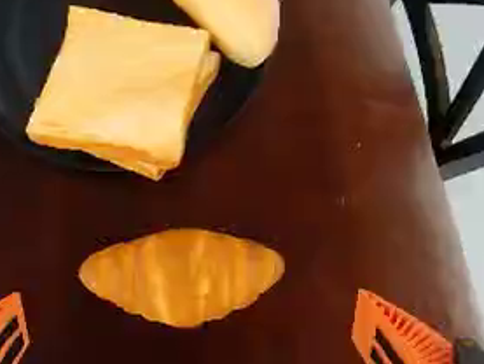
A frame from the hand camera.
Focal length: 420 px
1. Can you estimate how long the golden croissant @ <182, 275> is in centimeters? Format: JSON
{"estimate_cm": 14.0}
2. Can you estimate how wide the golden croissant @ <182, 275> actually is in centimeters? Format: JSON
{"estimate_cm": 6.5}
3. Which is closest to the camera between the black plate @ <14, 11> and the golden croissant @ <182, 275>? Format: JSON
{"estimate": "golden croissant"}
